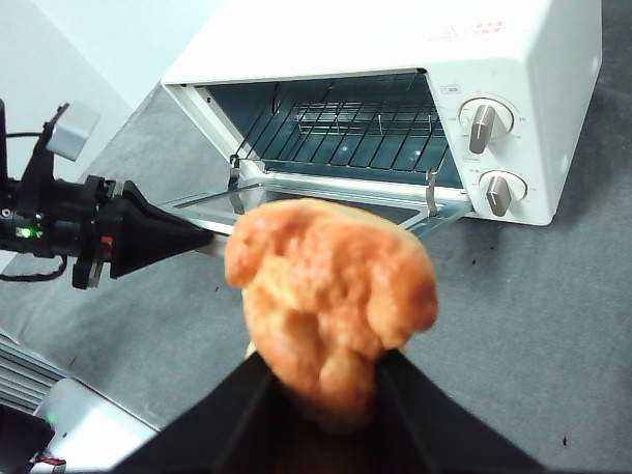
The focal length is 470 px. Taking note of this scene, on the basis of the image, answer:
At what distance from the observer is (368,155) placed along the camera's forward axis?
471mm

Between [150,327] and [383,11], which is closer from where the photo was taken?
[383,11]

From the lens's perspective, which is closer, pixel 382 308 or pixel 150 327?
pixel 382 308

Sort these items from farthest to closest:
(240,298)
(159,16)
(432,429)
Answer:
(159,16) → (240,298) → (432,429)

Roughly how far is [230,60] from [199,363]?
316mm

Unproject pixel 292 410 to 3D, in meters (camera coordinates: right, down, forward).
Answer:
(-0.005, 0.037, 0.101)

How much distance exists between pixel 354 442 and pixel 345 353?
0.02 meters

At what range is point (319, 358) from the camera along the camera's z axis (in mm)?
91

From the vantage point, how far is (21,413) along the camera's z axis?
56.6 centimetres

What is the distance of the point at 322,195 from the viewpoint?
20.93 inches

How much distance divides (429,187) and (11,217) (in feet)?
1.15

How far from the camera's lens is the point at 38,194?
380 millimetres

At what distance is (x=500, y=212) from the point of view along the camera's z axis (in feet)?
1.22

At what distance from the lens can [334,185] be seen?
51.6 cm

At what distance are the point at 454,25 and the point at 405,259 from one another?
0.27 m

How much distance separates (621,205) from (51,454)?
0.65 meters

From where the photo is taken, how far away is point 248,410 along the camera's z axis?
82mm

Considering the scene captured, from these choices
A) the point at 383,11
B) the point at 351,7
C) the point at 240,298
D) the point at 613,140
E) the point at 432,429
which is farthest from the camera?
the point at 240,298

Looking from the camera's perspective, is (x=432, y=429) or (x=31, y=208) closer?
(x=432, y=429)

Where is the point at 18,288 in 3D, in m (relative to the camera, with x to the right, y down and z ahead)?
(-0.485, 0.084, 0.774)

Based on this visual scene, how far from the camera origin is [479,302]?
1.347 feet

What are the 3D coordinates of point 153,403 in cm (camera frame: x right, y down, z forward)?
(-17.5, 18.0, 51.1)
